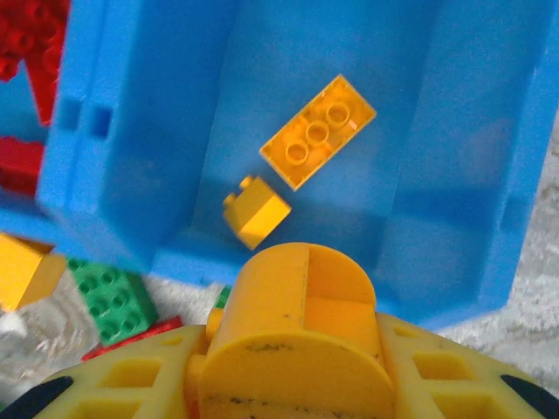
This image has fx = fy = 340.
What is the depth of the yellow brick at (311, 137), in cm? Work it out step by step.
True size: about 6.4 cm
Endpoints: (276, 171), (358, 94)
Apparent size = sqrt((358 - 276)^2 + (171 - 94)^2) = 112 px
Depth = focal length * true size / apparent size = 340 * 6.4 / 112 = 19.4 cm
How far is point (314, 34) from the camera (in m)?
0.217
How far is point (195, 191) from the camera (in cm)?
21.7
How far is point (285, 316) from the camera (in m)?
0.061
